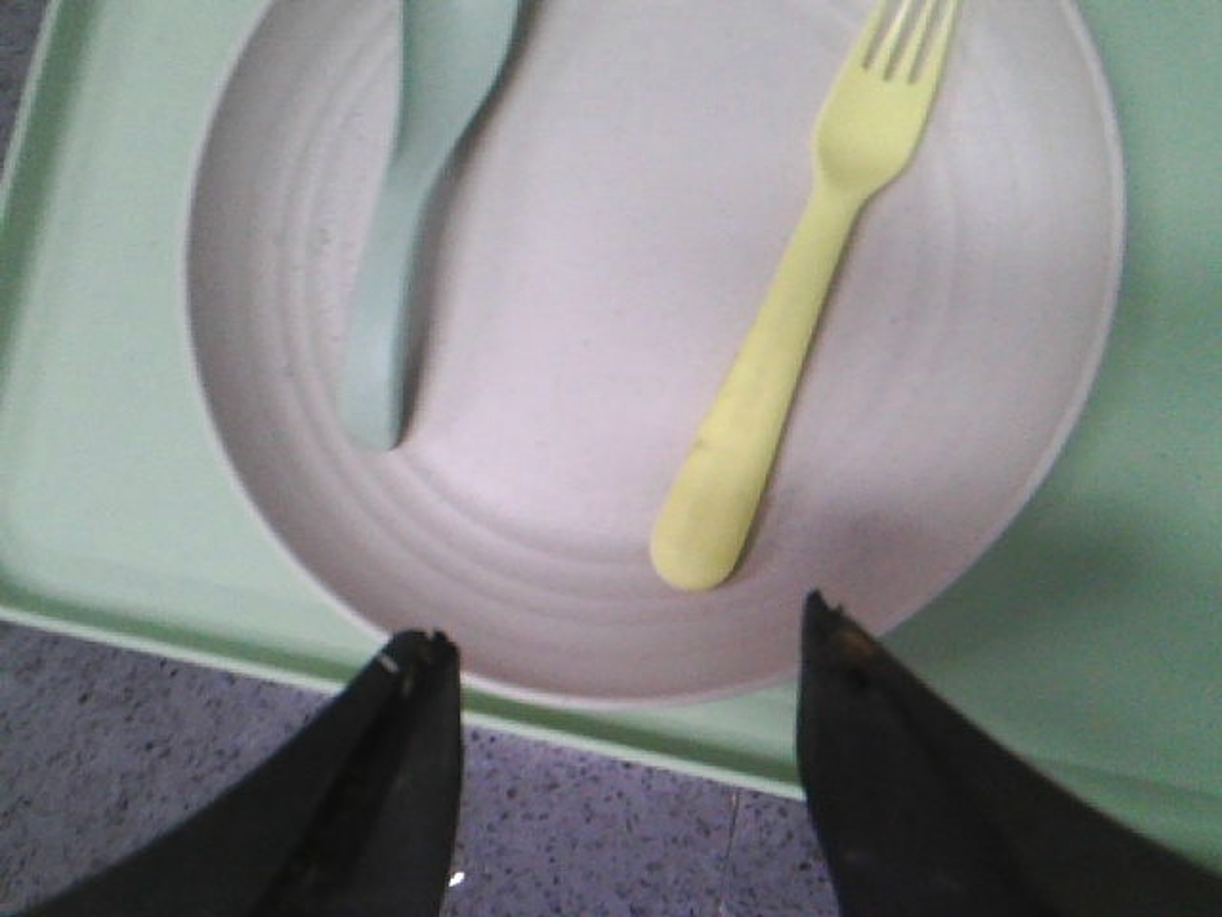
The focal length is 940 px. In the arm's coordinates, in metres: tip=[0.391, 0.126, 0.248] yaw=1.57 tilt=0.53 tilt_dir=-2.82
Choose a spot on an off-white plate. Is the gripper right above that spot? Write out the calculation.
Off-white plate: pixel (617, 214)
Spot straight below the gripper: (711, 635)
Gap right in the image ~ -0.022 m
Gap up in the image ~ 0.111 m
Image right, in the arm's axes = (cos(yaw), sin(yaw)) = (cos(1.57), sin(1.57)) = (0.001, 1.000)
Image up, in the arm's axes = (-sin(yaw), cos(yaw)) = (-1.000, 0.001)
Move = gap right * image right + gap up * image up = -0.022 * (0.001, 1.000) + 0.111 * (-1.000, 0.001) = (-0.111, -0.022) m
Target = tip + move = (0.391, 0.126) + (-0.111, -0.022) = (0.280, 0.104) m
Length of the move = sqrt((-0.111)**2 + (-0.022)**2) = 0.113 m
Lined up (within 0.02 m)? 0.113 >= 0.02, so no
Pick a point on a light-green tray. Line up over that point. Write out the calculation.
Light-green tray: pixel (1075, 644)
Spot straight below the gripper: (711, 635)
Gap right in the image ~ 0.084 m
Gap up in the image ~ -0.003 m
Image right, in the arm's axes = (cos(yaw), sin(yaw)) = (cos(1.57), sin(1.57)) = (0.001, 1.000)
Image up, in the arm's axes = (-sin(yaw), cos(yaw)) = (-1.000, 0.001)
Move = gap right * image right + gap up * image up = 0.084 * (0.001, 1.000) + (-0.003) * (-1.000, 0.001) = (0.003, 0.084) m
Target = tip + move = (0.391, 0.126) + (0.003, 0.084) = (0.394, 0.210) m
Length of the move = sqrt(0.003**2 + 0.084**2) = 0.084 m
Already lined up (within 0.02 m)? 0.084 >= 0.02, so no
